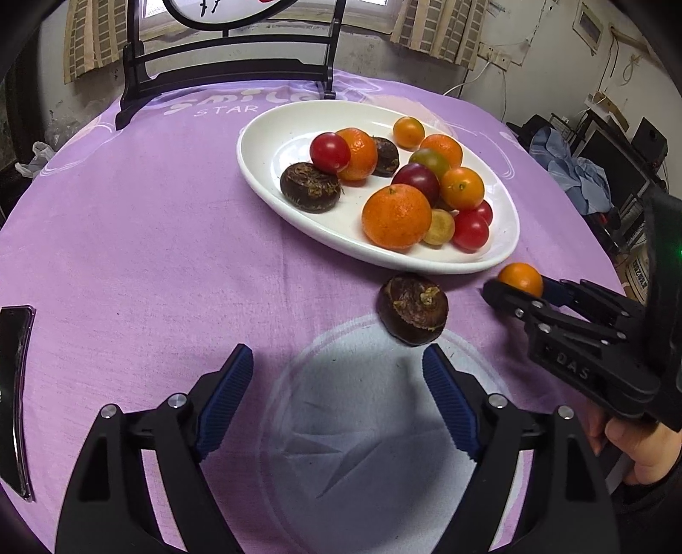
Could you check if pixel (257, 475) is closer to the camera than 20 cm?
yep
I need to know which of pixel (327, 152) and pixel (406, 100) is farther from the camera.
That's pixel (406, 100).
I need the actual distance from pixel (481, 78) to pixel (257, 475), not the on-screen one.
138.3 cm
what is distance of pixel (403, 434) to the camera
Approximately 11.5 cm.
what depth is pixel (280, 345) at
13.2 cm from the camera.
